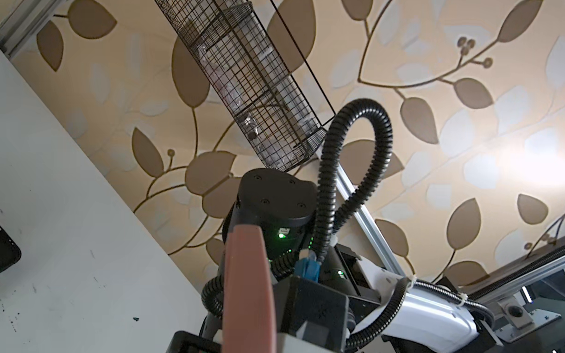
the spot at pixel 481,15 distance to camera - 0.644 metres
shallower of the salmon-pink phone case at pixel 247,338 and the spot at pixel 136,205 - the salmon-pink phone case at pixel 247,338
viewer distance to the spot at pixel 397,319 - 0.362 metres
